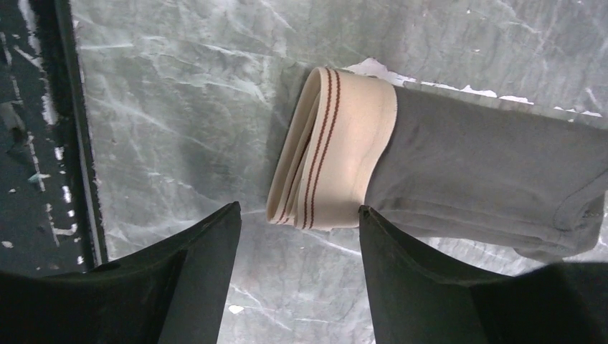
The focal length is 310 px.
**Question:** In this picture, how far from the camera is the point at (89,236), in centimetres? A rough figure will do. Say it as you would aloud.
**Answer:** fifteen centimetres

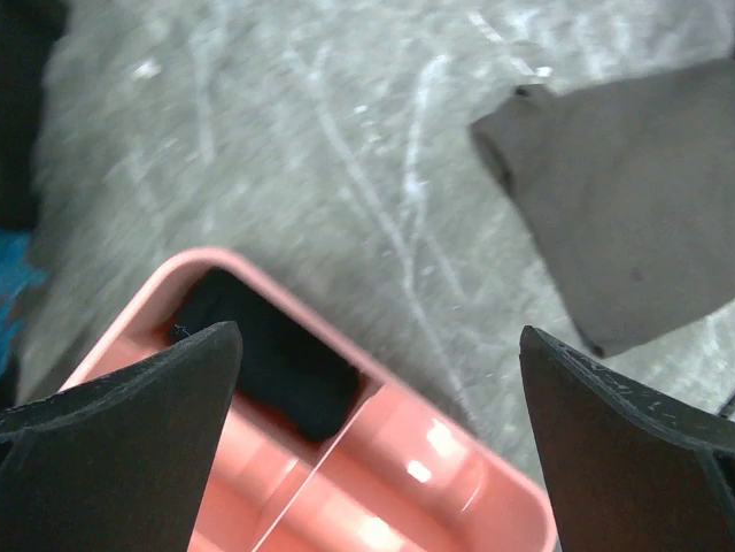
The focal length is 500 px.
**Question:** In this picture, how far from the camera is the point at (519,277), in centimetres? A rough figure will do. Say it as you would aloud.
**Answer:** thirty-three centimetres

